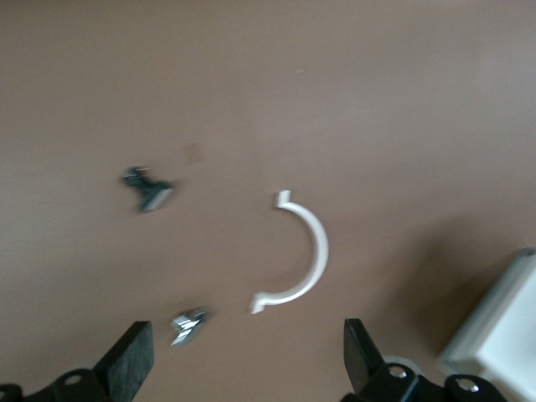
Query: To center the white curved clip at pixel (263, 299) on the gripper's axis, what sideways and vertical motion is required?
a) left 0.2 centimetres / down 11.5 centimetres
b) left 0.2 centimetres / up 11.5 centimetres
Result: a
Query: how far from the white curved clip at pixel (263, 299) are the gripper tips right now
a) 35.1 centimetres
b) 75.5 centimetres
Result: a
